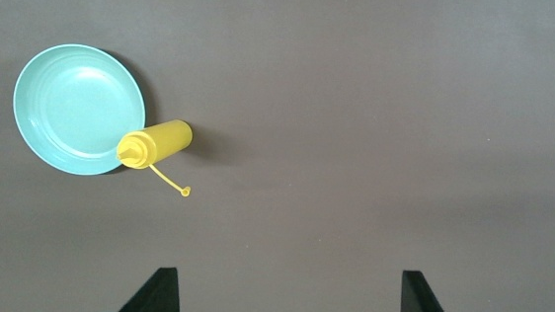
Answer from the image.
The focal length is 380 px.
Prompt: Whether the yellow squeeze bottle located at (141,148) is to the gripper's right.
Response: no

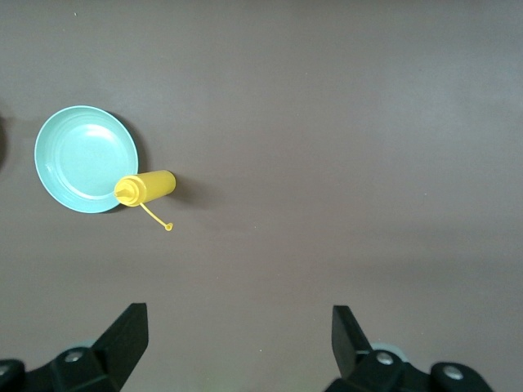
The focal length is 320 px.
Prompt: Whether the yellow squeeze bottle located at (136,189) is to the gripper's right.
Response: no

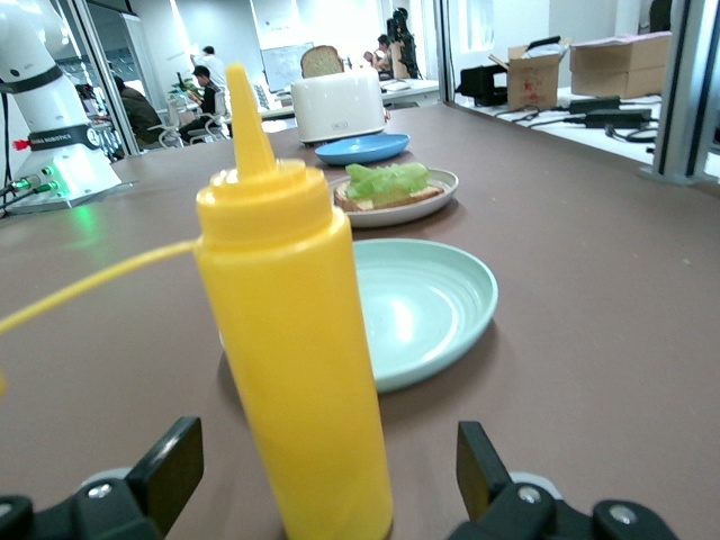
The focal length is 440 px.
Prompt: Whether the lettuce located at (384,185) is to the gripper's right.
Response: yes

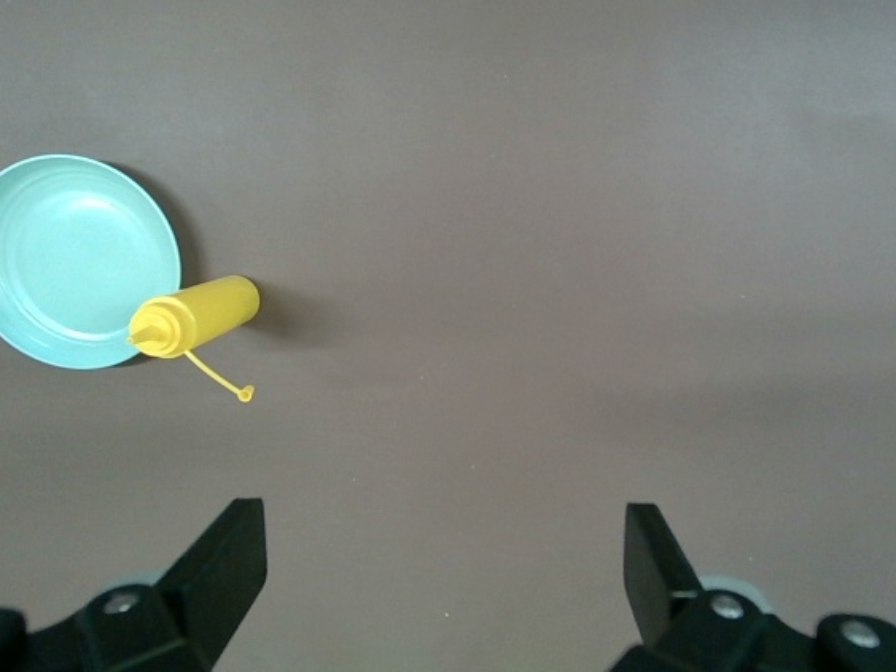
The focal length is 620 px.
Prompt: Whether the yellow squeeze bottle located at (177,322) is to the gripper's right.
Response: no

